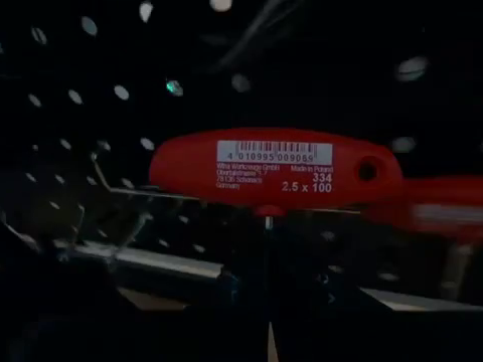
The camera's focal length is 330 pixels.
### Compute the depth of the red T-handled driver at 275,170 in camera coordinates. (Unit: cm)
9.6

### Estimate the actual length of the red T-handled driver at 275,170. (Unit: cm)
7.8

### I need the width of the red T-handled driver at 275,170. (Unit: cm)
2.6

